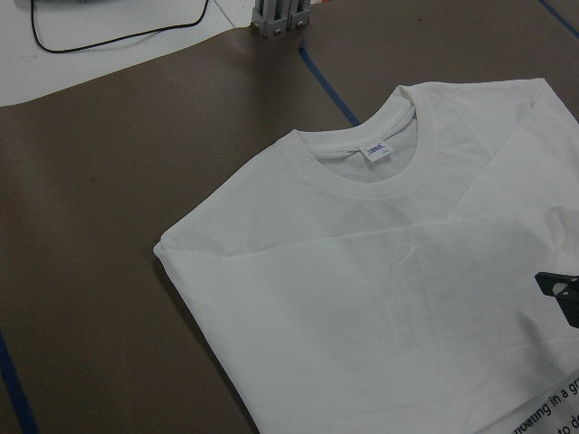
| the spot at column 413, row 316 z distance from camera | 39 centimeters |
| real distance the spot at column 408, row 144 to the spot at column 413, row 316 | 20 centimeters |
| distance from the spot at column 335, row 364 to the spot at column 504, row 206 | 26 centimeters |
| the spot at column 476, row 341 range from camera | 39 centimeters |
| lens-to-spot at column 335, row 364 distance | 36 centimeters |
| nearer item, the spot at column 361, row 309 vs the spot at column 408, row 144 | the spot at column 361, row 309 |
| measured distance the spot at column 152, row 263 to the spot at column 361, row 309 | 19 centimeters |
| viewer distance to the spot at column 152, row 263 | 38 centimeters |
